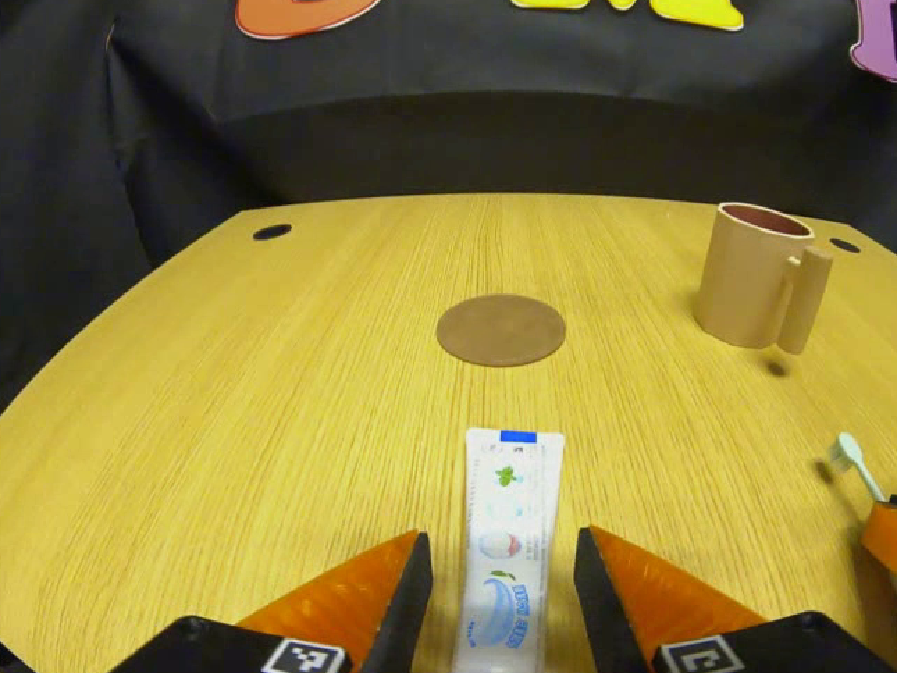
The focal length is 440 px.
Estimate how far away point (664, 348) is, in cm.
28.6
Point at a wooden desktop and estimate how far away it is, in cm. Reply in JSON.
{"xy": [207, 405], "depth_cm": 23.3}
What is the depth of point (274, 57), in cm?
41.2
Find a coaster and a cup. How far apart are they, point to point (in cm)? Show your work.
Coaster: at (499, 328), depth ≈ 30.3 cm
Cup: at (757, 273), depth ≈ 25.5 cm
Offset across the image ≈ 17.4 cm
Depth offset = 30.3 - 25.5 = 4.8 cm
Straight-line distance = √(offset across the image² + depth offset²) = √(17.4² + 4.8²) = 18.0 cm
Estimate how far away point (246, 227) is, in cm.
51.7
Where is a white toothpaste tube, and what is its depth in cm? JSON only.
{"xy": [506, 572], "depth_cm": 14.0}
